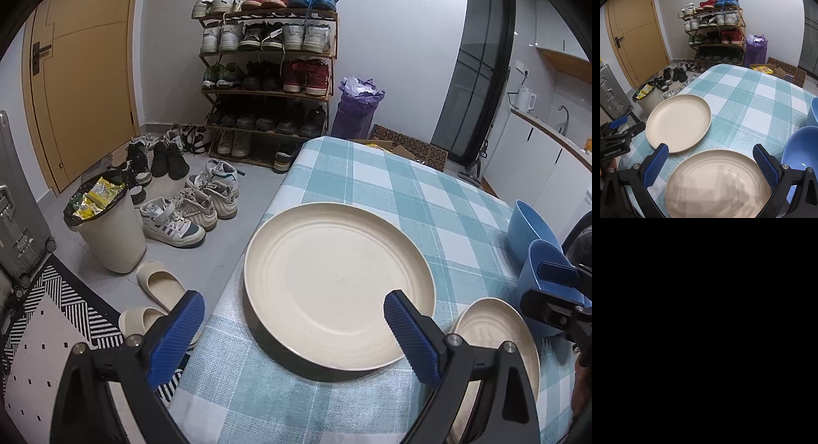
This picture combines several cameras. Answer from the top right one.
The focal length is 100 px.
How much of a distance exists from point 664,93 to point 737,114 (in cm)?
88.1

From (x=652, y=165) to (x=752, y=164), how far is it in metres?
0.177

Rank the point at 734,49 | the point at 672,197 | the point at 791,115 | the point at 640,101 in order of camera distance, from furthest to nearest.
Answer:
the point at 734,49 → the point at 640,101 → the point at 791,115 → the point at 672,197

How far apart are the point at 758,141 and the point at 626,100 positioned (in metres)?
1.470

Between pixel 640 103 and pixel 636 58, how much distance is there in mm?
1179

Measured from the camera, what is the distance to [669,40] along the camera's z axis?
1.576 meters

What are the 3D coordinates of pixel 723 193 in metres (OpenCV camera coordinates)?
(0.029, 0.163, 0.149)

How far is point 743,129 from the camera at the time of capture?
0.824ft

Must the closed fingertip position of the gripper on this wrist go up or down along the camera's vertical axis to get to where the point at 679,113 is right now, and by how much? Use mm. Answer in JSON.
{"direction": "up", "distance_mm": 32}

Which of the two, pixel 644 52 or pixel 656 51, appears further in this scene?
pixel 656 51

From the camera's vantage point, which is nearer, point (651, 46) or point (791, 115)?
point (791, 115)

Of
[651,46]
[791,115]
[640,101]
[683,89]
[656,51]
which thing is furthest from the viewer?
[656,51]

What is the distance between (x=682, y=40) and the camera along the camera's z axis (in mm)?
1452

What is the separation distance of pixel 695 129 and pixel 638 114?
3.684 ft

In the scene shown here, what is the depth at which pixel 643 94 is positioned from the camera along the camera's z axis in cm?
79.1

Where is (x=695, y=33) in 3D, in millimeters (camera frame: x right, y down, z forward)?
(-182, -1042, 1118)

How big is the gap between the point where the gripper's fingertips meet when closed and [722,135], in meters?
0.126

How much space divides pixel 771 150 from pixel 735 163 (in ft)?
0.322

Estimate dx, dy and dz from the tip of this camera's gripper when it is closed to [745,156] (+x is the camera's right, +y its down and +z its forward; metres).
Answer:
(0.068, 0.046, 0.047)

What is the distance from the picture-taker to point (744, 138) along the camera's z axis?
0.234m

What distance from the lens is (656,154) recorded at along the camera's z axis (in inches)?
3.19

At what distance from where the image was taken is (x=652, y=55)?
4.975ft

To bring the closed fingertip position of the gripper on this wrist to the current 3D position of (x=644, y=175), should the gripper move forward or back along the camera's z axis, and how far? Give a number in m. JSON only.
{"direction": "back", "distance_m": 0.072}

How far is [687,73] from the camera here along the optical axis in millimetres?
1447

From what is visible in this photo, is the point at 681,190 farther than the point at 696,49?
No

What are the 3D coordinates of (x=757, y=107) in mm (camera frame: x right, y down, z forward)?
(152, -6, 295)
